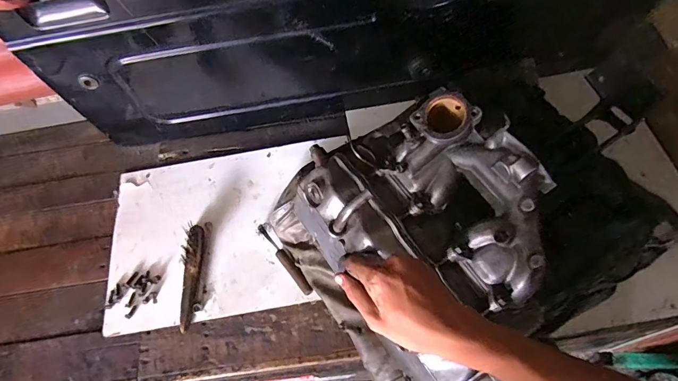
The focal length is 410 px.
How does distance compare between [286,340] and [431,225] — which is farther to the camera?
[286,340]

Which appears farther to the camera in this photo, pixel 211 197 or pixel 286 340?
pixel 211 197

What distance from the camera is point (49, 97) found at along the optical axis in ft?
2.993

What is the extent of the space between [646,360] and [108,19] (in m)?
1.604

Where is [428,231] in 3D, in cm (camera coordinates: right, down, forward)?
(11.5, 5.3, 52.2)

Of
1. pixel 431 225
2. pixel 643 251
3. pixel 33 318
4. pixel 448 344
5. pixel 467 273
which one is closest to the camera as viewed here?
pixel 448 344

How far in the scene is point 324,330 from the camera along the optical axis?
0.742 meters

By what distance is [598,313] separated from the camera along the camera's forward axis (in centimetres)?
72.3

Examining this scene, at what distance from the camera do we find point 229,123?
37.51 inches

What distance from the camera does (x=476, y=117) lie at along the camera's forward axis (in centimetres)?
48.5

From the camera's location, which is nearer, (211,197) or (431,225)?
(431,225)

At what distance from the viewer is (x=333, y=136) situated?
36.98 inches

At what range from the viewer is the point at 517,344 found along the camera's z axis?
0.384 meters

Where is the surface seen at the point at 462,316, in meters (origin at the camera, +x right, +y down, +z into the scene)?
(0.112, 0.115, 0.371)

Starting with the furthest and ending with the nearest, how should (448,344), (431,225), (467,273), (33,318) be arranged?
(33,318) > (431,225) > (467,273) > (448,344)

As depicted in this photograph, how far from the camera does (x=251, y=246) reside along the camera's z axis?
2.687ft

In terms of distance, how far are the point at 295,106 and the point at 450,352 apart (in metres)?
0.700

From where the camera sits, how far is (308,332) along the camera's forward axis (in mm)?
744

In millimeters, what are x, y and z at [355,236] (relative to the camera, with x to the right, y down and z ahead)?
(21, 58, 505)

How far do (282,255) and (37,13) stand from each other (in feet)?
1.845

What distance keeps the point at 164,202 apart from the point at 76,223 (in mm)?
203

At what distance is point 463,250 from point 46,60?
75.2 cm

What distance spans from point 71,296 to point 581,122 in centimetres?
99.9
